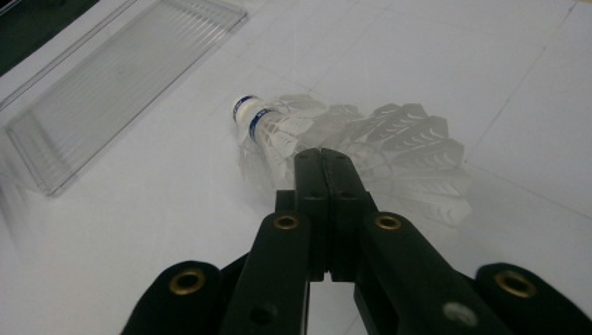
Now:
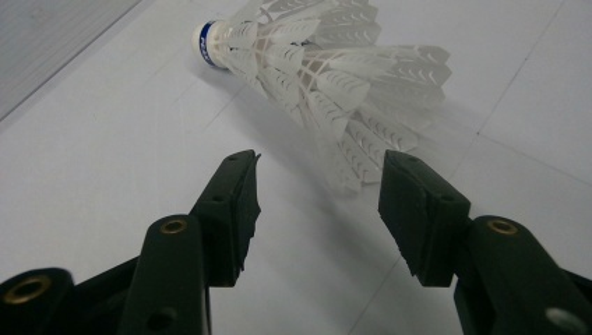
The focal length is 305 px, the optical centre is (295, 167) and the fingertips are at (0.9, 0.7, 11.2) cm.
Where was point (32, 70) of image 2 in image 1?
[119, 113]
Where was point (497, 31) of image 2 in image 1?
[483, 79]
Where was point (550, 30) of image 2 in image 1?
[528, 78]
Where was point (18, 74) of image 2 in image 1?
[110, 117]
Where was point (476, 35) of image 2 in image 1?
[465, 84]
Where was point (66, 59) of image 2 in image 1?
[144, 104]
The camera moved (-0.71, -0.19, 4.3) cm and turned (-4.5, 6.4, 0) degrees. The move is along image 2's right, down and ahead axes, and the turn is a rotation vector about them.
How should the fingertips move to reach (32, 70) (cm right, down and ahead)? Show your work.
Match in image 1: (119, 113)
Lens distortion: small
With the camera's turn undone = (119, 113) rotated by (4.5, -6.4, 0) degrees = (66, 83)
Shift in x = 66 − 32 = 34 px
Pixels from centre = 66 − 295 = -229 px
Depth = (focal length × move right − pixels from centre × move ahead) ÷ shift = (305 × (-0.71) − (-229) × 4.3) ÷ 34 = (-216.55 − (-984.7)) ÷ 34 = 768.15 ÷ 34 = 22.6 cm
Right of the camera ≈ -19.7 cm
Down from the camera ≈ -7.3 cm
From the fingertips = (right, down, depth) − fingertips = (-19.7, -7.3, 22.6) − (0.9, 0.7, 11.2) = (-20.6, -8.0, 11.4) cm
Between the fingers? no
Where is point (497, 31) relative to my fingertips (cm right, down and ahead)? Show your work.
Match in image 1: (483, 79)
Lens distortion: small
With the camera's turn undone = (483, 79) rotated by (4.5, -6.4, 0) degrees = (443, 59)
Shift in x = 443 − 497 = -54 px
Pixels from centre = 443 − 295 = 148 px
Depth = (focal length × move right − pixels from centre × move ahead) ÷ shift = (305 × (-0.71) − 148 × 4.3) ÷ (-54) = (-216.55 − 636.4) ÷ (-54) = -852.95 ÷ (-54) = 15.8 cm
Right of the camera = (x − centre x) × depth ÷ focal length = (497 − 295) × 15.8 ÷ 305 = 10.5 cm
Down from the camera = (y − centre y) × depth ÷ focal length = (31 − 167) × 15.8 ÷ 305 = -7.0 cm
From the fingertips = (right, down, depth) − fingertips = (10.5, -7.0, 15.8) − (0.9, 0.7, 11.2) = (9.6, -7.7, 4.6) cm
Between the fingers? no
